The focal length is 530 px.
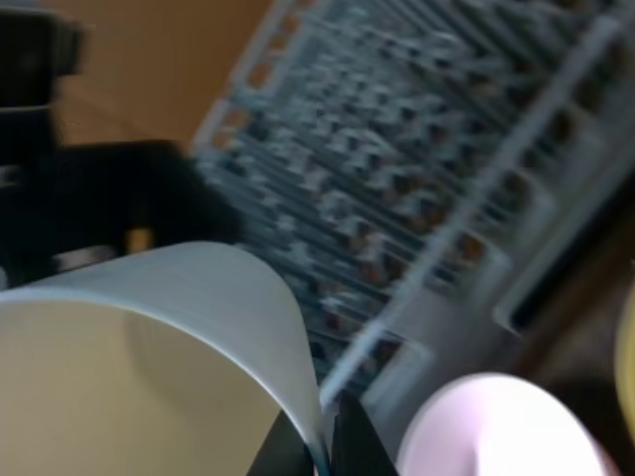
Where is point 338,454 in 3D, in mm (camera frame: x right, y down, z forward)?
(3, 29, 71)

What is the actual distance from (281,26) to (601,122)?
482mm

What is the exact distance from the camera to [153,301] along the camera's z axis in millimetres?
82

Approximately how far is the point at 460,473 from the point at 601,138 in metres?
0.21

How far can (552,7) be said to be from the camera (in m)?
0.40

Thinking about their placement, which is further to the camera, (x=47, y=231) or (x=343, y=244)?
(x=343, y=244)

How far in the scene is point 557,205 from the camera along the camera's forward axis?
28.6 centimetres

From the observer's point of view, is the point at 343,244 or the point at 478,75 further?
the point at 343,244

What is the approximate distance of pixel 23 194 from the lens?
0.22 metres

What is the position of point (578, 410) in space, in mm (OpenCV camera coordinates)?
(142, 94, 284)

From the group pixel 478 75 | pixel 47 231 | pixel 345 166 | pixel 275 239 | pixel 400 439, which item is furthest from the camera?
pixel 275 239

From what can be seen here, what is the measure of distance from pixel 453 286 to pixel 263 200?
37.9 cm

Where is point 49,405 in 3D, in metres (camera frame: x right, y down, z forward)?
(-0.062, 0.039, 0.120)

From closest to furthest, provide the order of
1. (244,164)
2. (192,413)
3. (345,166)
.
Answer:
(192,413) → (345,166) → (244,164)

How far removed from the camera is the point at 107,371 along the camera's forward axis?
13.1cm

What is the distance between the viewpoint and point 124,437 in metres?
0.13

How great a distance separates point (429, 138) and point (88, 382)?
1.274 feet

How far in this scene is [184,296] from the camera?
0.299 ft

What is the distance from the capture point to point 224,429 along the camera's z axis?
0.467ft

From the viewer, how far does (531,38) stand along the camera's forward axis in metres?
0.41

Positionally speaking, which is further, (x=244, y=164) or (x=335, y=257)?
(x=244, y=164)

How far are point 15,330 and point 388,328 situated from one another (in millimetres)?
213

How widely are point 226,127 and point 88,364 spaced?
0.61 metres
